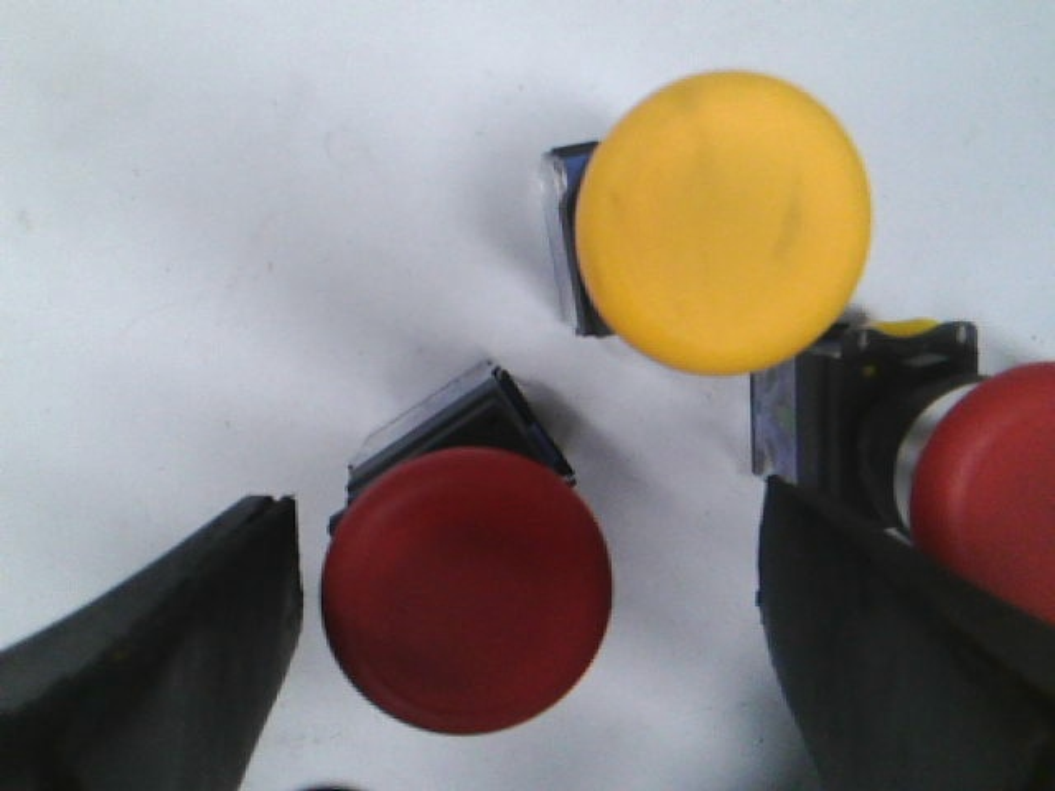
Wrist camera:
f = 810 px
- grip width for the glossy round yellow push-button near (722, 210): 1.5 in
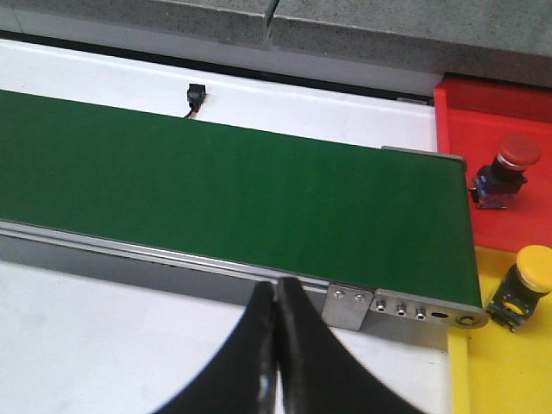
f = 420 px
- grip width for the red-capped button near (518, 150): 1.4 in
